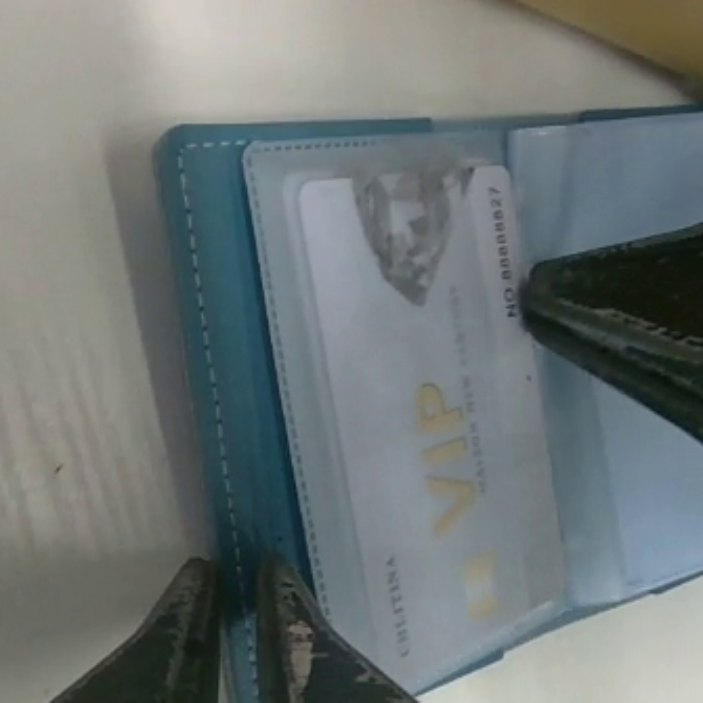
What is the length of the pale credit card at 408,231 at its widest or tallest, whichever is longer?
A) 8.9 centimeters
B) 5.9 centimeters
A
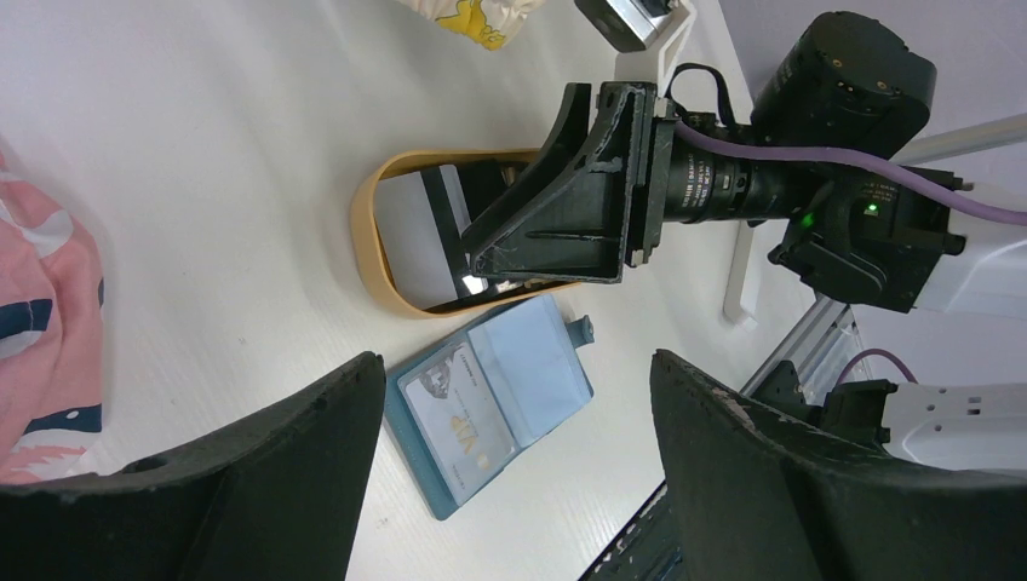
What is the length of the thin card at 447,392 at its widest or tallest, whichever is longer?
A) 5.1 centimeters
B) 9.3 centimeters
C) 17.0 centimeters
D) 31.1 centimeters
B
